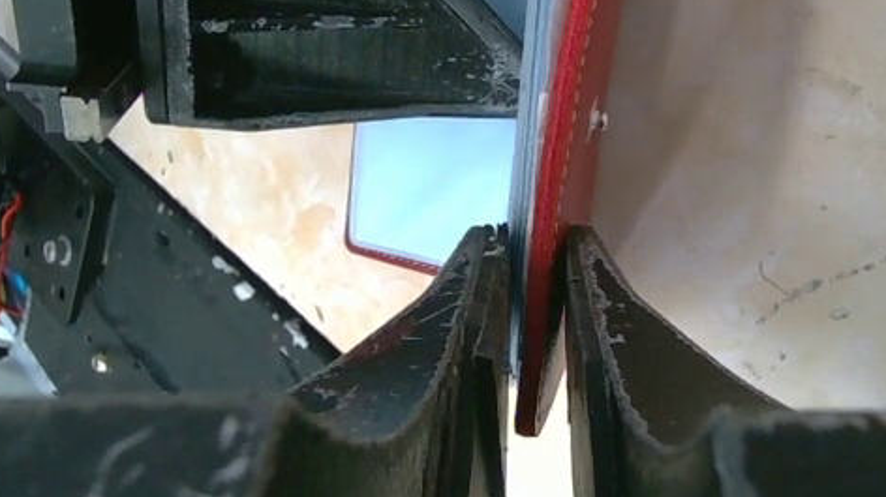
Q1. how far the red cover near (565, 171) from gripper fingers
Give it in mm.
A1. about 26mm

